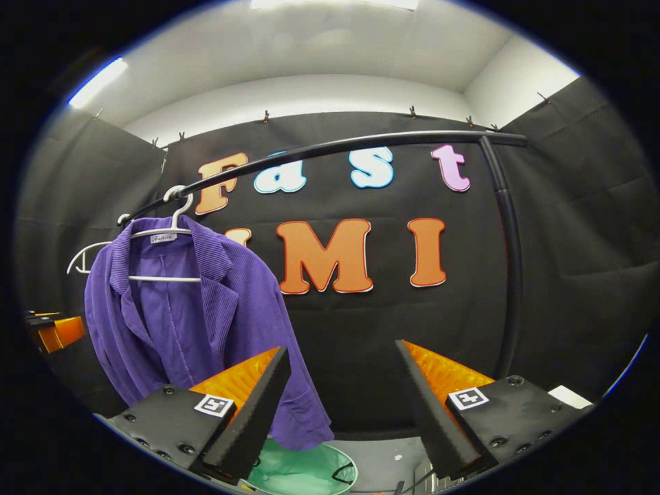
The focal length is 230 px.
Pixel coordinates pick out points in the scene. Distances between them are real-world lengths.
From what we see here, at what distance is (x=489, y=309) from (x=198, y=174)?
5.484ft

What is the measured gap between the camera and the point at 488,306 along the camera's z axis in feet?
2.599

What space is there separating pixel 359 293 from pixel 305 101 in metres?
1.284

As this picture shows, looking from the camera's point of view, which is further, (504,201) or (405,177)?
(405,177)

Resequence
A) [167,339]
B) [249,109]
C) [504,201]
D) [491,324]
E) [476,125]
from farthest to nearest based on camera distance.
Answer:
[249,109] > [476,125] > [491,324] > [167,339] > [504,201]

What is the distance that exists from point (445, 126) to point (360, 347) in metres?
1.344

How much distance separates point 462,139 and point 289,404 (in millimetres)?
602

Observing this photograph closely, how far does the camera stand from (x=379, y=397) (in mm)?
798

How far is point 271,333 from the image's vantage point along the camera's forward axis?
0.383m

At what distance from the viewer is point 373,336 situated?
83.8cm

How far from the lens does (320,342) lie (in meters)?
0.848

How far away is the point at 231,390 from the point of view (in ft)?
0.255

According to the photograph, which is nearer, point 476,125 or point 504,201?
point 504,201

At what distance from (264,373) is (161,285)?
37.6 centimetres

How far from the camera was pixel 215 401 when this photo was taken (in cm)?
6.0

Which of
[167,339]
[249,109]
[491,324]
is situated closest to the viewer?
[167,339]

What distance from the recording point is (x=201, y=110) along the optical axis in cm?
109.7

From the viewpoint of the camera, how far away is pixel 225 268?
0.366m

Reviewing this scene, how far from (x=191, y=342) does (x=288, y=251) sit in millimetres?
588

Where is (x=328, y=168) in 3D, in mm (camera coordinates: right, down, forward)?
(-6, -406, 934)

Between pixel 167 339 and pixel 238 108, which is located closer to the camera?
pixel 167 339

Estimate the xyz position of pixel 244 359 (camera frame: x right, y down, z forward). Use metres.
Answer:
(-0.170, 0.246, 0.357)

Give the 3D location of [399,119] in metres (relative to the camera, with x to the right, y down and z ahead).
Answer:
(0.370, -0.797, 0.970)
